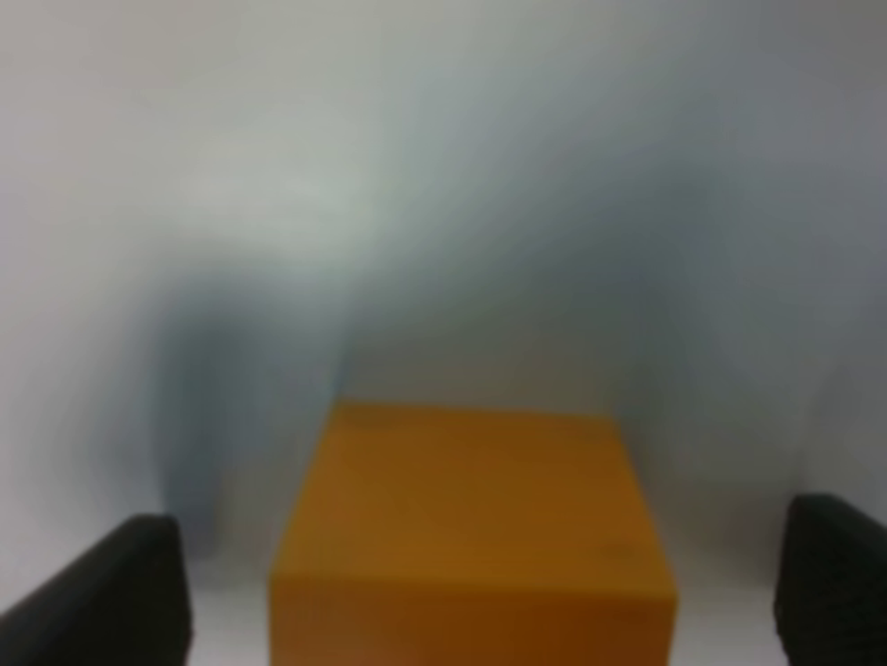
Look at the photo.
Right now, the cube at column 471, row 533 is 25 millimetres from the gripper tips.
